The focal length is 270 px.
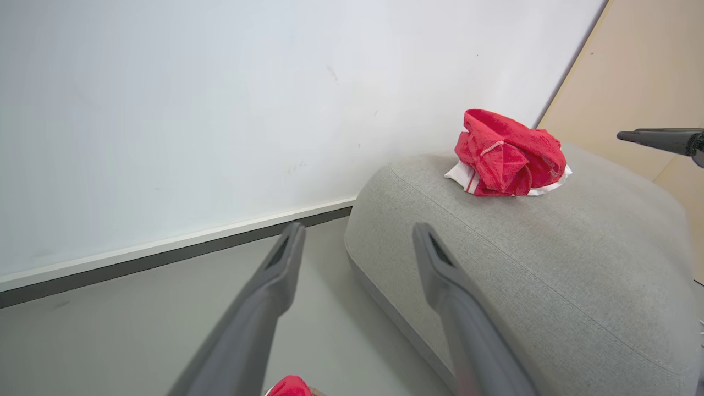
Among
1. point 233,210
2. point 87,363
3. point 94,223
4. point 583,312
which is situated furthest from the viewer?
point 233,210

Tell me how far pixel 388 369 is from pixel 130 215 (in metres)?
0.580

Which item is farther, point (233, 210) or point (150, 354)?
point (233, 210)

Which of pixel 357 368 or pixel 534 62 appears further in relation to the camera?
pixel 534 62

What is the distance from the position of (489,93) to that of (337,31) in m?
0.729

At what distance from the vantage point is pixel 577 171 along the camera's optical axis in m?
0.607

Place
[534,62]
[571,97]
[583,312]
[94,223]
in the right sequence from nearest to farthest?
1. [583,312]
2. [94,223]
3. [534,62]
4. [571,97]

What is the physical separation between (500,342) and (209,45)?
533 millimetres

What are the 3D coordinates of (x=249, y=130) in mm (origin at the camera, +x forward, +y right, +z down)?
(539, -207, -163)

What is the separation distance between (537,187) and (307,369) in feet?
1.668

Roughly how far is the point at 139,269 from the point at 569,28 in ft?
5.677

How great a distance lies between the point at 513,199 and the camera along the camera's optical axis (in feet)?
1.460

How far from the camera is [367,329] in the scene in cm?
59.3

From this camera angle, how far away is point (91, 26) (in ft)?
1.061

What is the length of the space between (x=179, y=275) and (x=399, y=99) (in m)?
0.704

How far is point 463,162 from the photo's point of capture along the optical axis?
1.542 feet

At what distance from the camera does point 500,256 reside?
37.8cm

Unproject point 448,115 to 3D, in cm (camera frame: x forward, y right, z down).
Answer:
(92.7, 33.6, -33.4)

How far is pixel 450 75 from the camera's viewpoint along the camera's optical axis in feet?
2.648

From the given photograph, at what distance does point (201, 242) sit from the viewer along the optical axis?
60.5 cm

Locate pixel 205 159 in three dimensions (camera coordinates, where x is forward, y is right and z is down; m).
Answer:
(0.520, -0.286, -0.102)

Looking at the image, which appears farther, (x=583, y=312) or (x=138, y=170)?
(x=138, y=170)

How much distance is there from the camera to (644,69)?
105.0 cm
